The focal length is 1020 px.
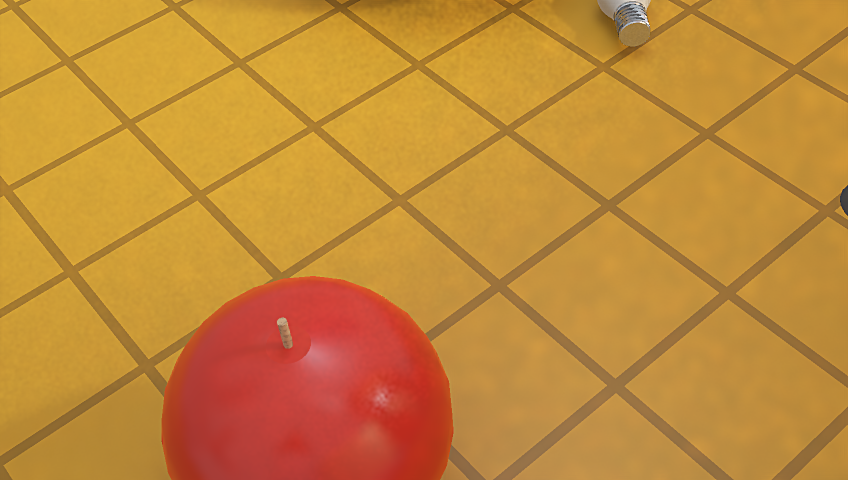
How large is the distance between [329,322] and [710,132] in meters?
0.210

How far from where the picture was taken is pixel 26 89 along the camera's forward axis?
45.5 cm

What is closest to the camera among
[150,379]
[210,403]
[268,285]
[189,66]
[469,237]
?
[210,403]

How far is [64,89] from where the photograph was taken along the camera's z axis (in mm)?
453

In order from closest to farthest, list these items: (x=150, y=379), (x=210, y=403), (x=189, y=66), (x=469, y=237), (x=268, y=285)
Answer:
(x=210, y=403)
(x=268, y=285)
(x=150, y=379)
(x=469, y=237)
(x=189, y=66)

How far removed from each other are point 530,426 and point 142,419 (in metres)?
0.129

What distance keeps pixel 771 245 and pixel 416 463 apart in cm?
17.6

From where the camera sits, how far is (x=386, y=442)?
0.260 metres

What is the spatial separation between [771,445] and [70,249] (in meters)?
0.261

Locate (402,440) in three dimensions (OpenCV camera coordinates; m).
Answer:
(-0.006, 0.052, 0.263)

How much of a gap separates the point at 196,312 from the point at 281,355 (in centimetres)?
11.5

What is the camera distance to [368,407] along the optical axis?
259 millimetres

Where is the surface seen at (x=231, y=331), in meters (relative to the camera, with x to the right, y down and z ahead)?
(-0.051, 0.024, 0.272)

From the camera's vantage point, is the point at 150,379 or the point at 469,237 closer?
the point at 150,379

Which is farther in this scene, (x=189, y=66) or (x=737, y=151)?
(x=189, y=66)

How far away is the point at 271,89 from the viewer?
44.5 cm

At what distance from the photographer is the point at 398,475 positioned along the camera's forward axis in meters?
0.264

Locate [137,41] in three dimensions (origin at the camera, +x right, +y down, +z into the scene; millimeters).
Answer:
(-132, -91, 472)

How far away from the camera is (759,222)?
0.380 metres

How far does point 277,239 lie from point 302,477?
0.491ft

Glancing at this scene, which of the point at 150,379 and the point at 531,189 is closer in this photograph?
the point at 150,379

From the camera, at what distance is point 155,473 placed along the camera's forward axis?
12.92 inches

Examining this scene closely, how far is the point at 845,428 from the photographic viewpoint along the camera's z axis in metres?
0.324
